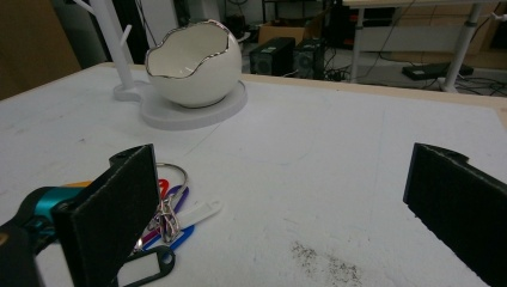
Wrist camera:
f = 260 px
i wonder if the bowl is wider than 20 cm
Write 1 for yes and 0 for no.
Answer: 0
